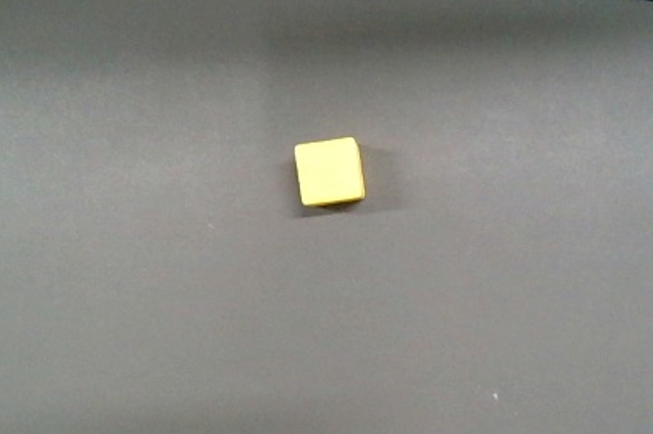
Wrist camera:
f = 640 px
**Question:** Is the block's width under 100 millimeters?
**Answer:** yes

